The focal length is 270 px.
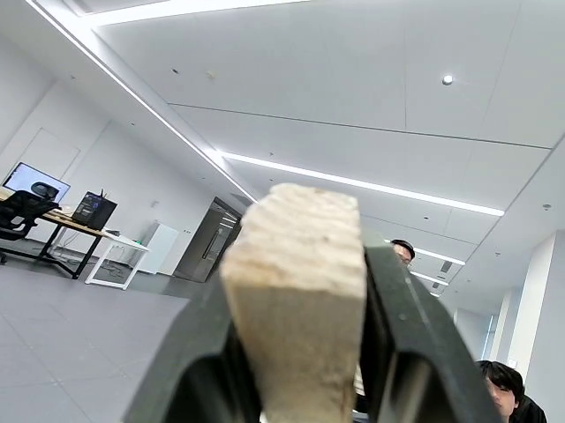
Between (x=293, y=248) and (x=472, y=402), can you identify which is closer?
(x=472, y=402)

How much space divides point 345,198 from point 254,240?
34mm

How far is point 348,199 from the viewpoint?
0.275ft

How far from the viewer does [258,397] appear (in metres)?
0.064

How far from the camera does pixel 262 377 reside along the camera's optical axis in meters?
0.062

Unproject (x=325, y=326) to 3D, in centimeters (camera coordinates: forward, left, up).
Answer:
(5.8, -0.7, -2.2)

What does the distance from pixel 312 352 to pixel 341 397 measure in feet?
0.047

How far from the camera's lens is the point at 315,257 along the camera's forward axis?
0.064 meters

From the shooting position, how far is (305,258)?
63mm

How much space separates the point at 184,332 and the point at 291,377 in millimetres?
27

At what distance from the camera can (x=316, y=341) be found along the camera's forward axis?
5.9 cm

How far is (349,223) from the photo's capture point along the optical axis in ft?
0.242

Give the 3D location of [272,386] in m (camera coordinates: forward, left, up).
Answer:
(0.063, 0.005, -0.038)

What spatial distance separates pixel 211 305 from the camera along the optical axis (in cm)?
6.1

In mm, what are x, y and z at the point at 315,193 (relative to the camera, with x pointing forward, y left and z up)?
(83, -7, 10)

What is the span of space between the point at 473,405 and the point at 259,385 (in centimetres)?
4.3

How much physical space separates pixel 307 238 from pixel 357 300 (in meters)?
0.020

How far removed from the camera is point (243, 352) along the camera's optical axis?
2.39 inches

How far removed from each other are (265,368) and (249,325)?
0.038ft
